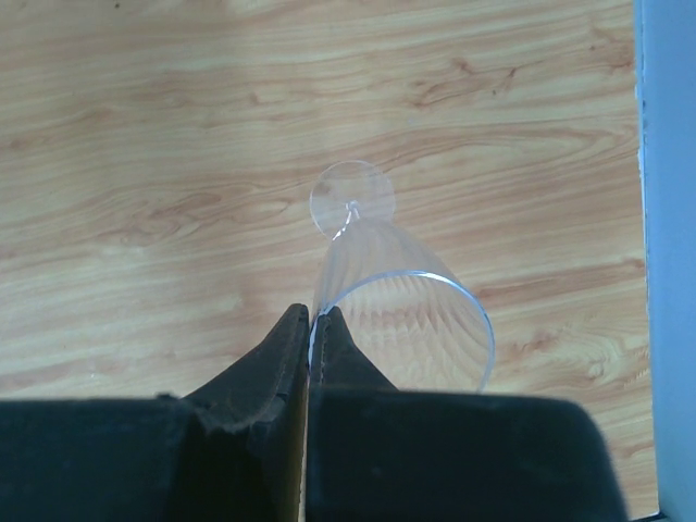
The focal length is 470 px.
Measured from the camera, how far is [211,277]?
0.363m

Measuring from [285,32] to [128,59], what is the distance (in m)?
0.114

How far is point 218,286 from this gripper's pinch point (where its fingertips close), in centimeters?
23.4

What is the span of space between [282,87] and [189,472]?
1.114 feet

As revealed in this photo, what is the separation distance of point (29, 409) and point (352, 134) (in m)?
0.343

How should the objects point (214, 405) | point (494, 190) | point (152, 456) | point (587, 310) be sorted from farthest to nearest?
point (587, 310), point (494, 190), point (214, 405), point (152, 456)

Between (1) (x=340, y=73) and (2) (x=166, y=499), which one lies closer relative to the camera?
(2) (x=166, y=499)

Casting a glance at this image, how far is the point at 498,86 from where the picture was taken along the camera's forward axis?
1.203 feet

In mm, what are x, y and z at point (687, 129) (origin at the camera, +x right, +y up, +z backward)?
(271, 105, -382)

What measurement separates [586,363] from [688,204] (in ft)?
0.515

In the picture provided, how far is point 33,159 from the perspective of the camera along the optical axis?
0.327m

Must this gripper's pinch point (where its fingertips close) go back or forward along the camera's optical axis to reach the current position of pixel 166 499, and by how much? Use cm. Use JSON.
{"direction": "back", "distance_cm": 11.5}

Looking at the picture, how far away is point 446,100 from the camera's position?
1.191 feet

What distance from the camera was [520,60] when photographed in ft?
1.199

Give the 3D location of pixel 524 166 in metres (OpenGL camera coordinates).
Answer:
(0.142, 0.076, -0.382)

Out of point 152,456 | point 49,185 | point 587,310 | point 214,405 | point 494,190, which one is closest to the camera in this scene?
point 152,456

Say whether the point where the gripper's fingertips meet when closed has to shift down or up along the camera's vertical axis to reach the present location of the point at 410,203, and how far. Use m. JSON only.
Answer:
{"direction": "up", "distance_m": 0.063}

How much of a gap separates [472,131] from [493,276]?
12.1 centimetres

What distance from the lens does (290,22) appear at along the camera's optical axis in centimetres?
33.6

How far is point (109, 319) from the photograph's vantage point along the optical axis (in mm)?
357

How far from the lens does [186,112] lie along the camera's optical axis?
33.7cm

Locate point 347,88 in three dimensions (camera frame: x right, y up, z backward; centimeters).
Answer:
(-0.1, 13.0, -35.0)

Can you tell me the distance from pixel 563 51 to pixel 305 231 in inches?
9.69

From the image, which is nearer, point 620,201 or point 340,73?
point 340,73

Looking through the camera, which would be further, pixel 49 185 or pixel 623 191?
pixel 623 191

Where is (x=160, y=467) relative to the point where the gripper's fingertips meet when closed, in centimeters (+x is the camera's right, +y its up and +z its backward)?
(0.0, 0.2, 11.6)

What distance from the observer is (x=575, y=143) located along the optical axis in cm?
38.5
